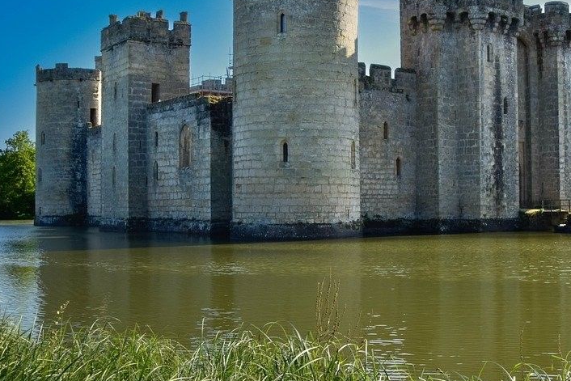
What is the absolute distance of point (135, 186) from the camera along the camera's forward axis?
1235 inches

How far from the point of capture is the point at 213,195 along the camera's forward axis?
27305 millimetres

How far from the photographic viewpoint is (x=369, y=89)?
28.2 meters

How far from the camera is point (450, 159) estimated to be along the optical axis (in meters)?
28.2

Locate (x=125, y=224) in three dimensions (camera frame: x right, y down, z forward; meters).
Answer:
(-5.92, 1.26, 31.30)

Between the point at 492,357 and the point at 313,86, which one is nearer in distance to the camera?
the point at 492,357

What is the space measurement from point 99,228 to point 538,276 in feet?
79.9

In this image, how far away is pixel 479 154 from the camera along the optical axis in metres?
27.6

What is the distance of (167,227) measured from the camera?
29.8 meters

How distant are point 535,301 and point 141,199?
2306 centimetres

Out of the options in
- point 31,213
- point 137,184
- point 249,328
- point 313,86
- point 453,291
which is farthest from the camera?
point 31,213

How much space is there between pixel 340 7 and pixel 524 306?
1696 centimetres

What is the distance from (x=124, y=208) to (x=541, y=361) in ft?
86.8

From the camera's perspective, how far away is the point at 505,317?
875cm

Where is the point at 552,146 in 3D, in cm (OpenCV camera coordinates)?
(1024, -168, 3051)

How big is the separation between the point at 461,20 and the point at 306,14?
6590 mm

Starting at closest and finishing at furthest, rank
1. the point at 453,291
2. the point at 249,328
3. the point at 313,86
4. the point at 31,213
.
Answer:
the point at 249,328, the point at 453,291, the point at 313,86, the point at 31,213

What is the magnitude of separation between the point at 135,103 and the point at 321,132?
380 inches

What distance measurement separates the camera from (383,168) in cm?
2834

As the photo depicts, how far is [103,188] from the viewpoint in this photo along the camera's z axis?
1331 inches

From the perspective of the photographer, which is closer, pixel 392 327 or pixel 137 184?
pixel 392 327

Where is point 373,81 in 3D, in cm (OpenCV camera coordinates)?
(305, -380, 2824)

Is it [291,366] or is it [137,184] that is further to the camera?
[137,184]
